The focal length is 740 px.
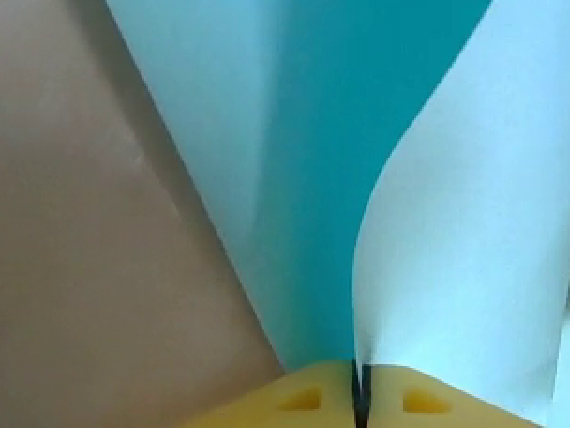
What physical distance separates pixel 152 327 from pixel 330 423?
2.2 centimetres

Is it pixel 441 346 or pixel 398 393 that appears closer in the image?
pixel 398 393

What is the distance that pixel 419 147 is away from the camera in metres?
0.097

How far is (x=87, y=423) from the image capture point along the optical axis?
83mm

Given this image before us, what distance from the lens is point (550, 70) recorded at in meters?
0.109

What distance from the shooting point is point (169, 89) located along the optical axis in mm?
75

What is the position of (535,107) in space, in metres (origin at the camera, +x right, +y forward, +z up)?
(0.039, 0.110, 0.016)

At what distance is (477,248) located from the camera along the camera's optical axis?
0.365 ft

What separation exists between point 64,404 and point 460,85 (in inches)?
2.44

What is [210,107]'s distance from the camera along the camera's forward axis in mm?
78

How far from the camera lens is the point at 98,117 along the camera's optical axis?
0.239 ft

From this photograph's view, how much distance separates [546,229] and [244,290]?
0.192 feet

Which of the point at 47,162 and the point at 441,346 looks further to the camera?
the point at 441,346

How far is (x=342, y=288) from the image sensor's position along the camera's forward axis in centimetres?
9.6

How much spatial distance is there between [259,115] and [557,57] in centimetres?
5.4

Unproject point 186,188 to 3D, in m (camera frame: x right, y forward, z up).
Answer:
(-0.010, 0.081, 0.003)

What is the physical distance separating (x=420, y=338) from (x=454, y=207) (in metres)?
0.020

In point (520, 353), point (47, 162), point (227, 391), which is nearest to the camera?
point (47, 162)

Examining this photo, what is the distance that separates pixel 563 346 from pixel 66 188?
0.339 ft

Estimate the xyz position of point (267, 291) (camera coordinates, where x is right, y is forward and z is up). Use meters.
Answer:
(-0.002, 0.091, -0.009)

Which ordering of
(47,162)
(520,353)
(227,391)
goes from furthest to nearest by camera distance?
(520,353)
(227,391)
(47,162)

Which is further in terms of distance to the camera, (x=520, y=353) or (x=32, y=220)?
(x=520, y=353)

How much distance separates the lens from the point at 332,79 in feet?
0.281
